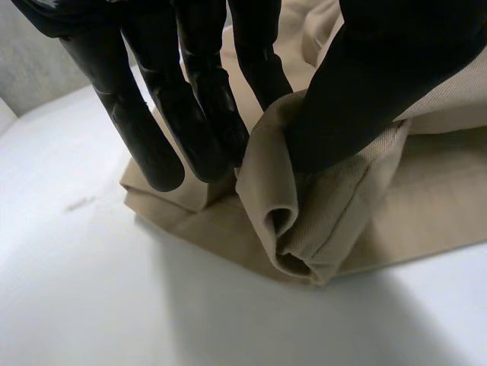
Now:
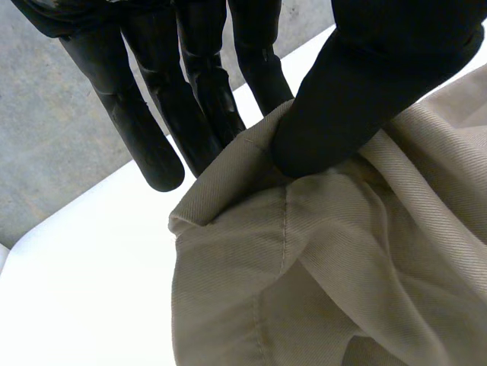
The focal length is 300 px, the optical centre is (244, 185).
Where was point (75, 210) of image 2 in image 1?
[76, 95]
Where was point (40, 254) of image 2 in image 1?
[39, 118]
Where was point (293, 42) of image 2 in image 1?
out of view
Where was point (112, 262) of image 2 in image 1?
[87, 117]
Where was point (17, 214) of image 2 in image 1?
[29, 90]
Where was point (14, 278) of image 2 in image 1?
[16, 130]
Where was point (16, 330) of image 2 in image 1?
[6, 151]
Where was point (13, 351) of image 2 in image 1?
[1, 159]
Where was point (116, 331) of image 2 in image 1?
[71, 145]
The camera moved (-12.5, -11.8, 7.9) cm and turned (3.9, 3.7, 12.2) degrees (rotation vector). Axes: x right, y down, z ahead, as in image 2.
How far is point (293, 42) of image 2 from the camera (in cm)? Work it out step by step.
Same point in image 1: out of view, so can't triangulate
Depth: about 69.2 cm
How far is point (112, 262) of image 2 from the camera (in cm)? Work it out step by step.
Same point in image 1: (87, 117)
Lens distortion: small
Corrected for the turn = (87, 117) rotated by (-3.9, -3.7, -12.2) degrees = (54, 173)
Parallax in y = 173 - 262 = -89 px
Pixels from centre = 173 - 185 = -12 px
Depth = (focal length * move down - pixels from centre * move ahead) / parallax = (300 * (-11.8) - (-12) * 7.9) / (-89) = (-3540 - (-94.8)) / (-89) = -3445.2 / (-89) = 38.7 cm
